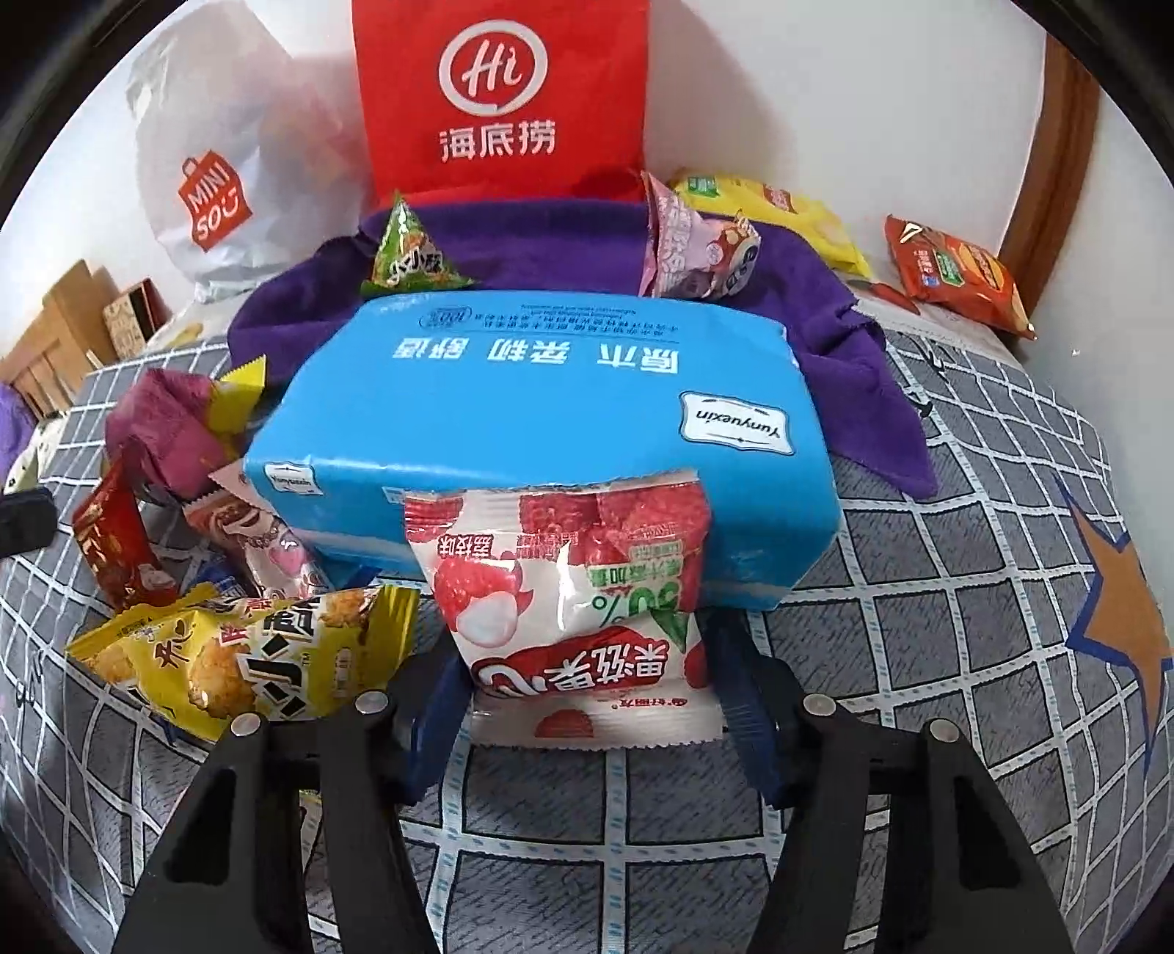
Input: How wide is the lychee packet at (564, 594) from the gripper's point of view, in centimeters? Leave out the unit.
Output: 5.2
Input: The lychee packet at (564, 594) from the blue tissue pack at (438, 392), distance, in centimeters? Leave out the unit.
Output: 5.9
